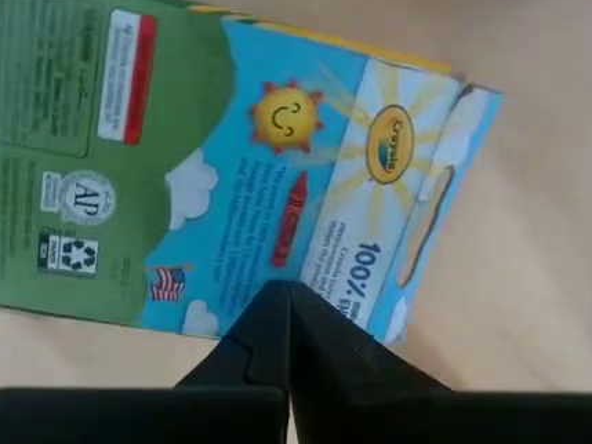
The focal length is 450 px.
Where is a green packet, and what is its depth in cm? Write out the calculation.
Pixel: (220, 150)
Edges: (190, 333), (240, 14)
Size in pixels = √((240 − 190)² + (333 − 14)²) = 323 px
Actual size ≈ 7.5 cm
Depth = focal length × actual size / size in pixels = 450 × 7.5 / 323 = 10.4 cm
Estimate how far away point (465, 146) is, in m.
0.104
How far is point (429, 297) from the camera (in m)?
0.129
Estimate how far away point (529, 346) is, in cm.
13.7
